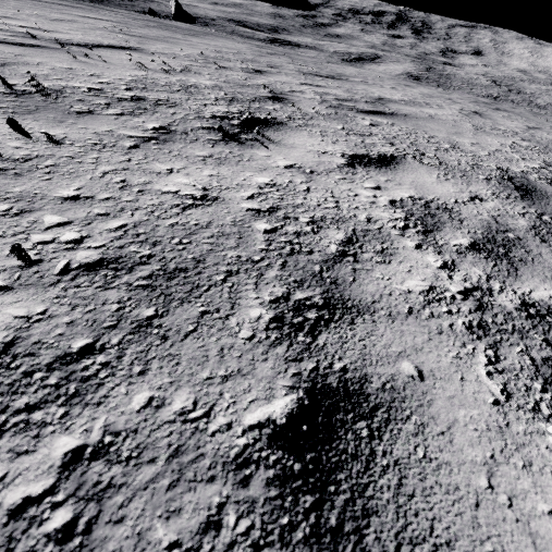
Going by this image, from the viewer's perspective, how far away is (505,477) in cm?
67

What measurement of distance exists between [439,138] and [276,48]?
14.6 meters

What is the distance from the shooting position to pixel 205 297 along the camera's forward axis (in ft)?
3.34

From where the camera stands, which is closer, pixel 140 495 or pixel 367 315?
pixel 140 495

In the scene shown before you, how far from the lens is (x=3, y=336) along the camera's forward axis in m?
0.80

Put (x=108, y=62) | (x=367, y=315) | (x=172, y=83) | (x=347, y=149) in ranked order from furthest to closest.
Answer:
1. (x=108, y=62)
2. (x=172, y=83)
3. (x=347, y=149)
4. (x=367, y=315)

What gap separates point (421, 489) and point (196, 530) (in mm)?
419

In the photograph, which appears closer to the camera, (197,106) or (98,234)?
(98,234)

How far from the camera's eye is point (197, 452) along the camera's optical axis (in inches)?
25.0

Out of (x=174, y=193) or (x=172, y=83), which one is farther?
(x=172, y=83)

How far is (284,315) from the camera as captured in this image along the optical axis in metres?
1.00

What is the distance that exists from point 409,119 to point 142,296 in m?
4.65

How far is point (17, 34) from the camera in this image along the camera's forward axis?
4.76 m

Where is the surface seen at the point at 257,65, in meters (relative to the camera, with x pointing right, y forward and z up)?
(-0.35, 7.20, 4.09)

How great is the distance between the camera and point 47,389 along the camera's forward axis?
0.71 meters

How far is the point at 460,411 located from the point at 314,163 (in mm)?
1831

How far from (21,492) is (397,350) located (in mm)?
858

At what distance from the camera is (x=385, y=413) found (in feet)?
2.50

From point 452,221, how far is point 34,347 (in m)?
1.84

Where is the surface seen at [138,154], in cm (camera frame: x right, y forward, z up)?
(-73, 195, 64)

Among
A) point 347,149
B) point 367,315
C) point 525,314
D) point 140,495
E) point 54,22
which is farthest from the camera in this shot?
point 54,22

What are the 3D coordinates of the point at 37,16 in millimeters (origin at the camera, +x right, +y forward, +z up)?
(-4409, 7031, 4770)

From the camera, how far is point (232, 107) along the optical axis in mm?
3321
